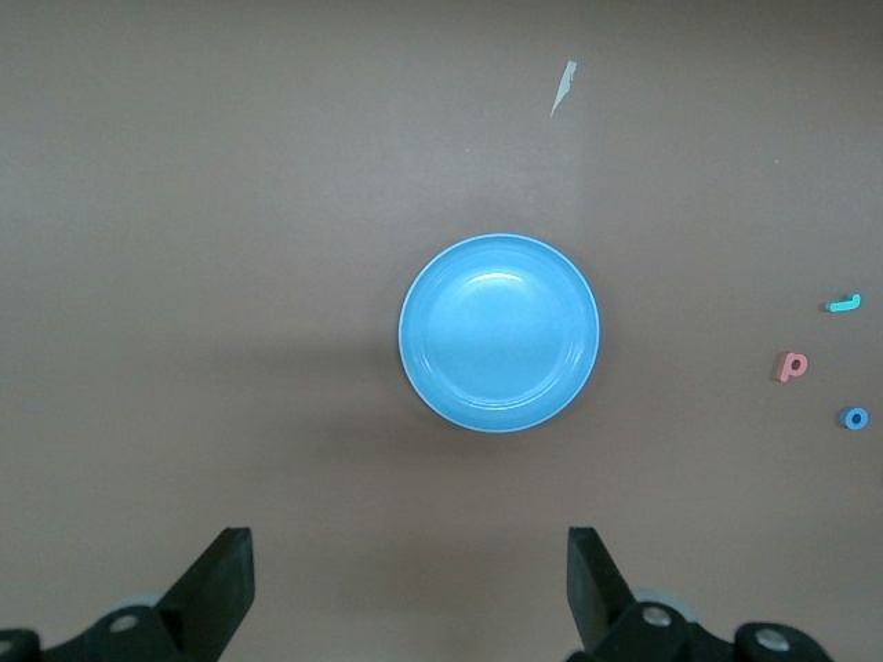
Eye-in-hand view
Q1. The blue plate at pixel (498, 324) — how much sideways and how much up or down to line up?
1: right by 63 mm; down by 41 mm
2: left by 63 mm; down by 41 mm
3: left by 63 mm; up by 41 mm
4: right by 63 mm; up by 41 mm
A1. 4

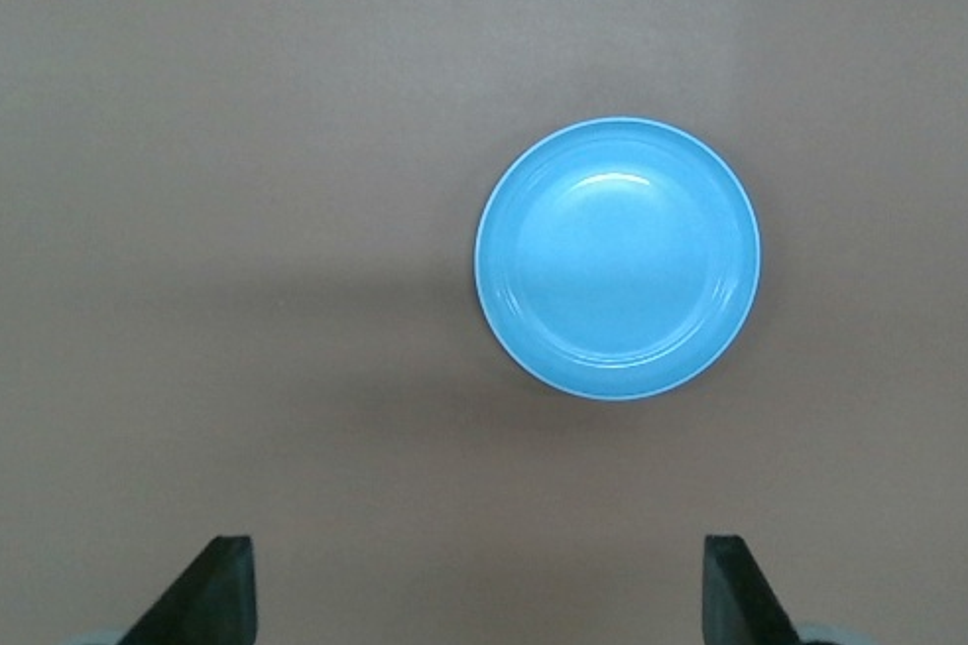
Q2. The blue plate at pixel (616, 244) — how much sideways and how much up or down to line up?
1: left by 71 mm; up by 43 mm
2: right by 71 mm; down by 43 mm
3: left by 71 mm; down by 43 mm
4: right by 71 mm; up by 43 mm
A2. 4

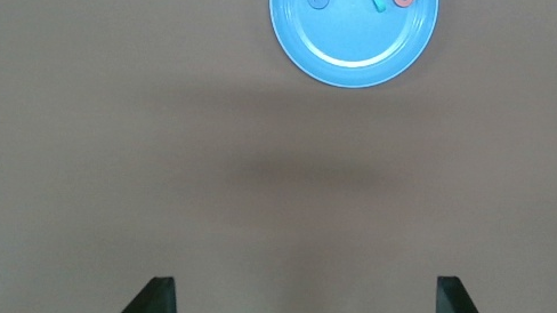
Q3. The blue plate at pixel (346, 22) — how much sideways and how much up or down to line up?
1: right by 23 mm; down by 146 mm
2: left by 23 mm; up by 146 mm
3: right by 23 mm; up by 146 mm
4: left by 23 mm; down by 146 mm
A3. 3

